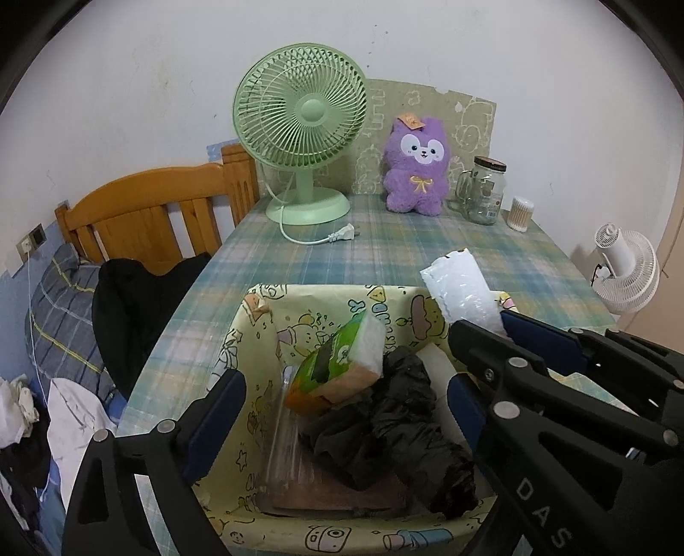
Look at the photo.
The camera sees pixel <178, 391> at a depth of 0.212 m.
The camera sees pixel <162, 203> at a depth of 0.575 m.
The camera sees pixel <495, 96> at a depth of 0.396 m.
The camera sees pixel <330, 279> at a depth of 0.348 m.
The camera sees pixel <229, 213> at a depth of 0.626 m.
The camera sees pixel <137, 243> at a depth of 0.657 m.
